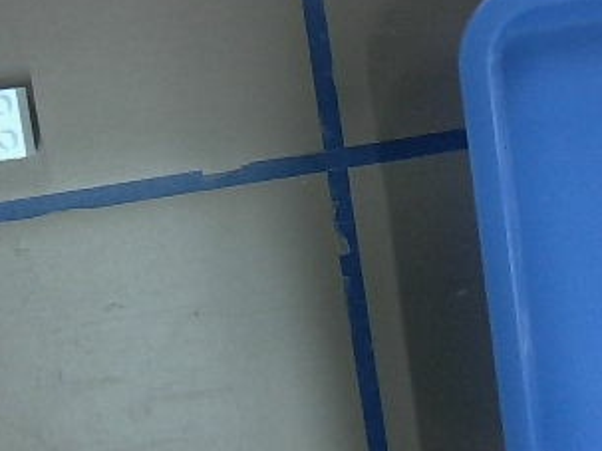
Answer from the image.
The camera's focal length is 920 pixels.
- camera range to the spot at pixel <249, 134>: 436 millimetres
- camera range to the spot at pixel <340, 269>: 451 millimetres
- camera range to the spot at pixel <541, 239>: 451 millimetres
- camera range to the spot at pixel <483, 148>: 420 millimetres
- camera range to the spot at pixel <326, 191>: 443 millimetres
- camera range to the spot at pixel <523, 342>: 438 millimetres
